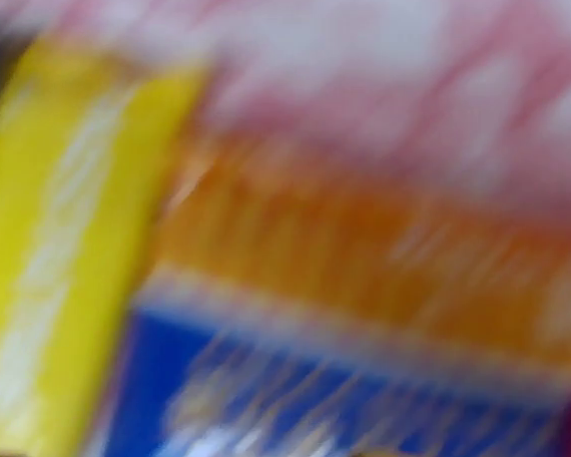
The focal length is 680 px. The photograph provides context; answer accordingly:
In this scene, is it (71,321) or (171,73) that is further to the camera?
(171,73)

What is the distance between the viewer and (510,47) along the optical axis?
0.832ft

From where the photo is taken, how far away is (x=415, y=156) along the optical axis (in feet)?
0.82

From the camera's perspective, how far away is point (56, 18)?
26.1 cm

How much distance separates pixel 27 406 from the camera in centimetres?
21.6

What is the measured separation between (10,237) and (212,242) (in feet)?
0.24

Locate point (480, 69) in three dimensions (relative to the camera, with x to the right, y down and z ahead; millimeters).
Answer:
(79, -61, 253)

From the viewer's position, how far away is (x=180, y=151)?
0.766ft

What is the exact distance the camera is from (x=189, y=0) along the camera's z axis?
0.26 m

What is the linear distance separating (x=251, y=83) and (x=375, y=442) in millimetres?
141

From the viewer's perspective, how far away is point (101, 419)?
0.759 ft

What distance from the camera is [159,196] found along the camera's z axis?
0.23 m

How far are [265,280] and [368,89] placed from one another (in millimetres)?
90

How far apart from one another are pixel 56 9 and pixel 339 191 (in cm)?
14.5

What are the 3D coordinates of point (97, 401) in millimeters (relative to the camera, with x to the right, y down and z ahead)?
(-66, 63, 229)

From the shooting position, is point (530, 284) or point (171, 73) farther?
point (171, 73)

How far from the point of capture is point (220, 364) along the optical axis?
0.685 ft

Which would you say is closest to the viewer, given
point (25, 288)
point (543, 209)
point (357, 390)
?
point (357, 390)

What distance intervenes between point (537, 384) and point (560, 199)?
0.281ft

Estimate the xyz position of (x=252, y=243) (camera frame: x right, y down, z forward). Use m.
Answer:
(-0.010, 0.005, 0.214)

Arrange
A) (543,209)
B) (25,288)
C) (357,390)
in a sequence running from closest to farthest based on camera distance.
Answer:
(357,390), (25,288), (543,209)

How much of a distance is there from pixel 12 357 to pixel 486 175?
186 mm

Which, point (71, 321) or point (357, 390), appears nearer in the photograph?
point (357, 390)
